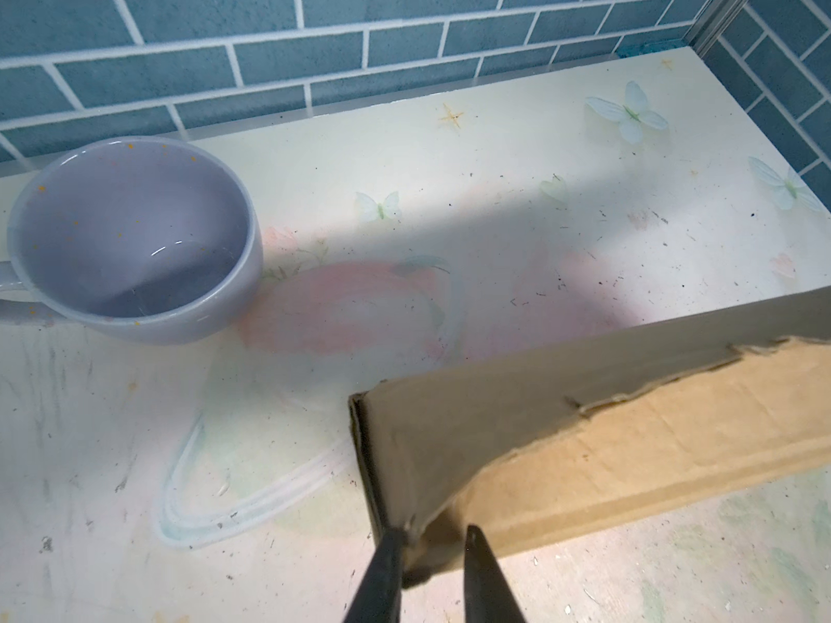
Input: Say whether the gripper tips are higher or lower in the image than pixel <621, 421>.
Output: Lower.
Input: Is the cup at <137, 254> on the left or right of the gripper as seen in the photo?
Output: Left.
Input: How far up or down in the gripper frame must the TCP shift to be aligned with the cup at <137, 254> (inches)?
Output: Up: 1.0 in.
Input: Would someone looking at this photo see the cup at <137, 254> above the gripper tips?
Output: Yes.
